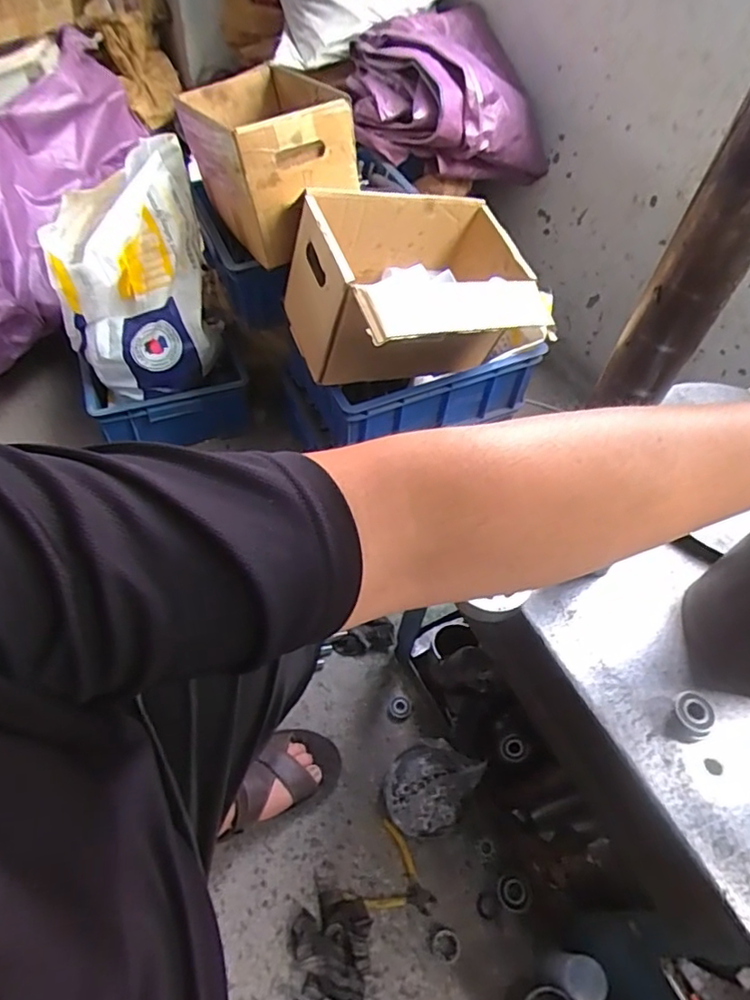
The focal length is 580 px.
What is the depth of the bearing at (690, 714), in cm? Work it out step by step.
Endpoints: (689, 690), (689, 743)
Actual size: about 4.6 cm
Size in the image = 743 - 690 = 53 px
Distance = focal length * actual size / size in the image = 580 * 4.6 / 53 = 50.3 cm
